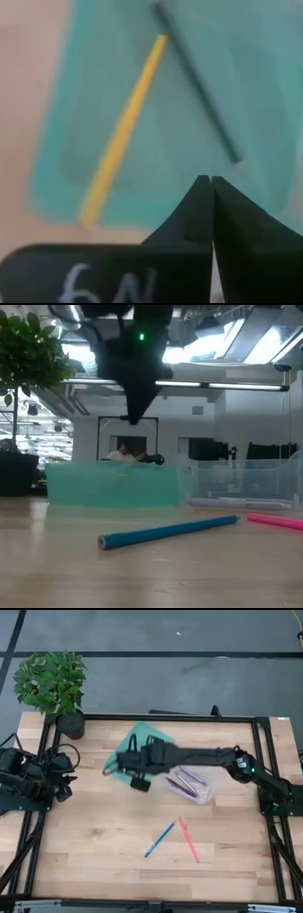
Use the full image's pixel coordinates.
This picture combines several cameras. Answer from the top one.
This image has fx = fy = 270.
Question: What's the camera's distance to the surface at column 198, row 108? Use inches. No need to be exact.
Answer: about 10 inches

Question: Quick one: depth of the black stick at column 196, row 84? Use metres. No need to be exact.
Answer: about 0.25 metres

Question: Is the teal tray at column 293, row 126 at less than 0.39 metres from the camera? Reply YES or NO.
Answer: YES

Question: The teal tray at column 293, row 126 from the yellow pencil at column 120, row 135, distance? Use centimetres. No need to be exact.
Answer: about 18 centimetres

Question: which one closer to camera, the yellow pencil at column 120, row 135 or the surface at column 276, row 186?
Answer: the yellow pencil at column 120, row 135

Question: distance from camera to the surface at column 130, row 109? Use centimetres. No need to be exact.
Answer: about 23 centimetres

